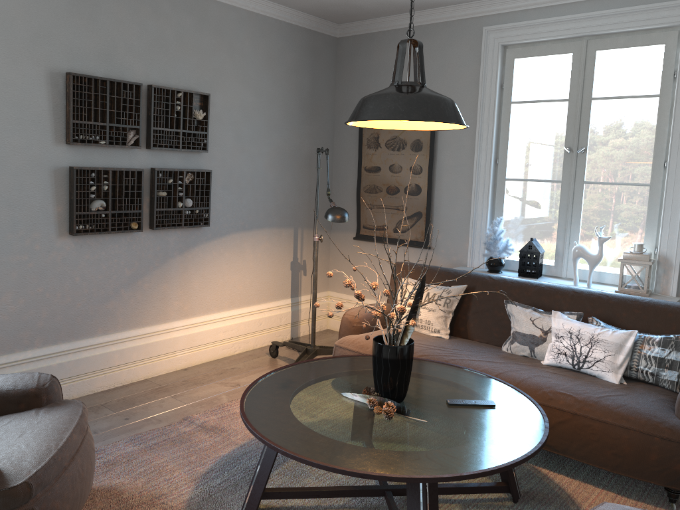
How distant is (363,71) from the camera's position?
5.09 meters

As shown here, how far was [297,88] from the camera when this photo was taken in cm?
494

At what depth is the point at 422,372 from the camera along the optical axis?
9.70ft

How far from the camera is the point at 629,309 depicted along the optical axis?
3302mm

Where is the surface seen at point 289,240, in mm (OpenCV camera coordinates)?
(-437, -96, 5066)

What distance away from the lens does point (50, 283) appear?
354cm

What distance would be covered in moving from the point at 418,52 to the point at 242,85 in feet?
7.82

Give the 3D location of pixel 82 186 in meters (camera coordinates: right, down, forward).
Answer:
(-1.57, -0.39, 3.59)

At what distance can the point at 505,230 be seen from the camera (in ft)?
14.0

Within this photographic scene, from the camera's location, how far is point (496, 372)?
125 inches

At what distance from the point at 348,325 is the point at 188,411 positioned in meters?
1.14

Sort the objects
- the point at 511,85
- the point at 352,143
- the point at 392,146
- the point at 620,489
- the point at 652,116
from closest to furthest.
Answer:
the point at 620,489 → the point at 652,116 → the point at 511,85 → the point at 392,146 → the point at 352,143

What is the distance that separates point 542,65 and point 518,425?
278 cm

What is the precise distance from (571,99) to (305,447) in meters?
3.11

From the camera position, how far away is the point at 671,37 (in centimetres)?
363

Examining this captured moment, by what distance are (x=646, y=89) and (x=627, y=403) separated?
2082 mm

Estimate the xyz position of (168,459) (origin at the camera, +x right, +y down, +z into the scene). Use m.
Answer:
(-0.85, 1.03, 2.91)

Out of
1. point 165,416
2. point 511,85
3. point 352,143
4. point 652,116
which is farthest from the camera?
point 352,143

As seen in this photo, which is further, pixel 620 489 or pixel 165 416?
pixel 165 416

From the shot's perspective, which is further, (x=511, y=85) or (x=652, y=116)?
(x=511, y=85)

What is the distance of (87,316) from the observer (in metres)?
3.74

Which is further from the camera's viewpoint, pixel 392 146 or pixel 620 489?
pixel 392 146

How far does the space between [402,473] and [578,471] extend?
4.90ft
